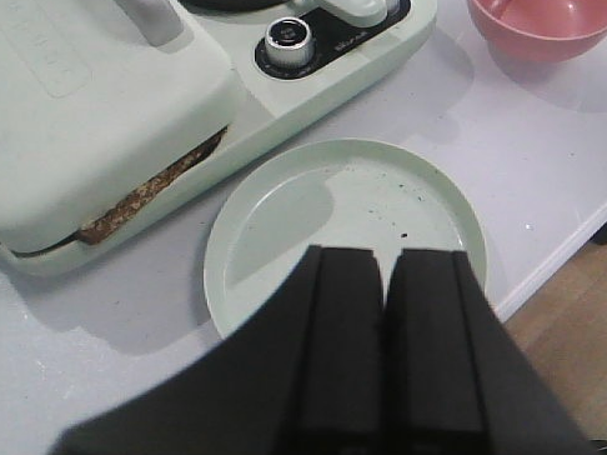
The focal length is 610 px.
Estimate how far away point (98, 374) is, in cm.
37.4
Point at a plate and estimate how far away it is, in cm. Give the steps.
Position in the image: (369, 194)
Opposite edges: (206, 251), (467, 202)
Size in the image = √((467 − 206)² + (251 − 202)²) = 266 px
True size ≈ 18.1 cm
Depth = focal length × true size / size in the image = 610 × 18.1 / 266 = 41.5 cm
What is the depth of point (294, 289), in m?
0.10
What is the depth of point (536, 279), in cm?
42.4
